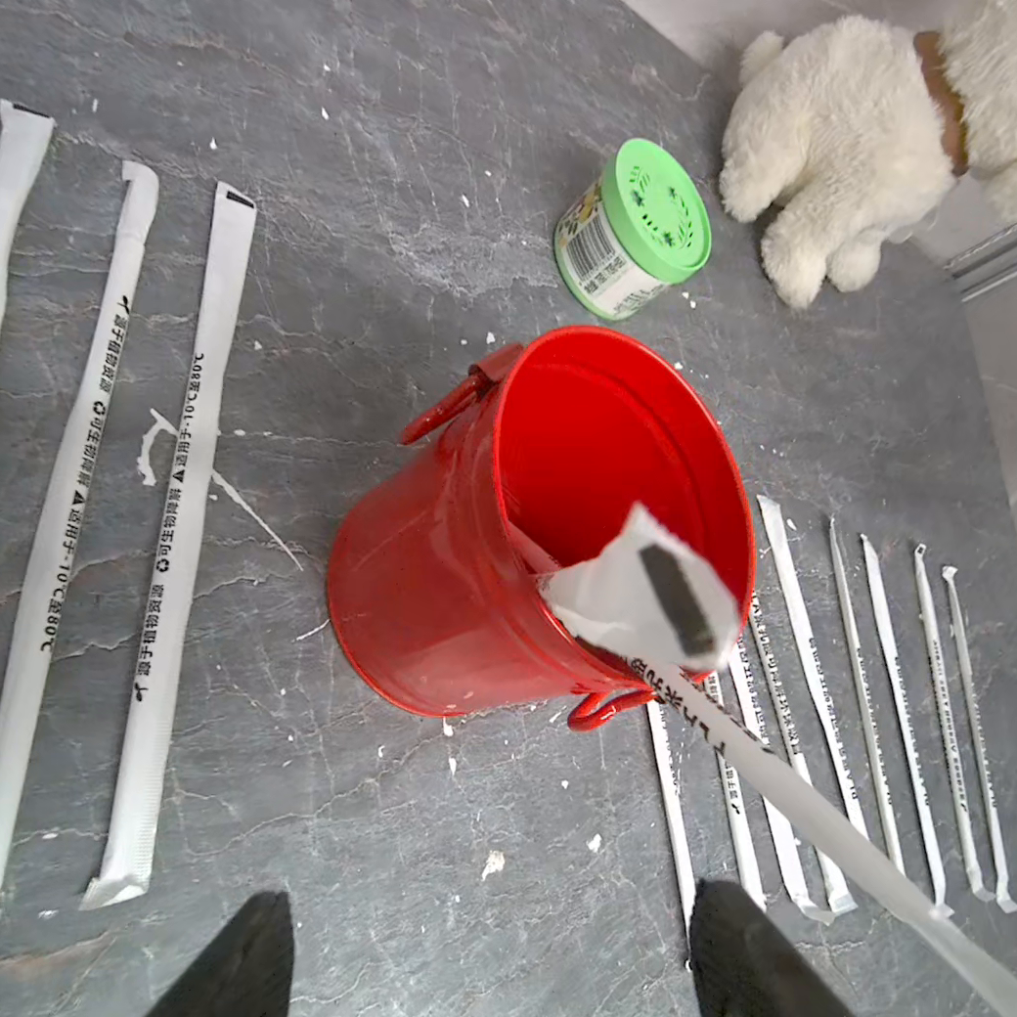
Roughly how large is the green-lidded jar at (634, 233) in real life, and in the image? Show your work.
Physical size ≈ 8.4 cm
Opposite edges: (574, 294), (691, 177)
Apparent size = sqrt((691 - 574)^2 + (294 - 177)^2) = 165 px
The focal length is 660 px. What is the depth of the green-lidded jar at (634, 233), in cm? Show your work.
Depth = focal length * physical size / apparent size = 660 * 8.4 / 165 = 33.6 cm
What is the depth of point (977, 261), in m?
0.722
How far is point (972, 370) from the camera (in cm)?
67.3
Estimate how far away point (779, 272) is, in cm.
46.3
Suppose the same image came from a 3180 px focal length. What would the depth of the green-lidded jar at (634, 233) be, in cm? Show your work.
Depth = focal length * physical size / apparent size = 3180 * 8.4 / 165 = 161.9 cm
